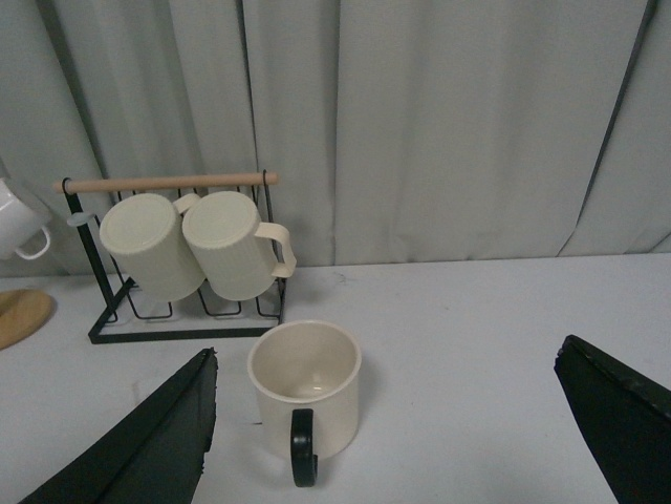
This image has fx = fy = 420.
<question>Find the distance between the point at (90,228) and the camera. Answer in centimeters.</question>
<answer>Roughly 50.8 cm from the viewpoint.</answer>
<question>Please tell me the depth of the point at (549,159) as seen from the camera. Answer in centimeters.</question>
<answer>52.2 cm or so.</answer>
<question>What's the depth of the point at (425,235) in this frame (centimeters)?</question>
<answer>Estimated at 59.6 cm.</answer>
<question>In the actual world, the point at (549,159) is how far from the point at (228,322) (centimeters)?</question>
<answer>My estimate is 44.9 cm.</answer>
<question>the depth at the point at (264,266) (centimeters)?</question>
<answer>Maybe 43.8 cm.</answer>
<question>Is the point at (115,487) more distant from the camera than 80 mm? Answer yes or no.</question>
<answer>No</answer>
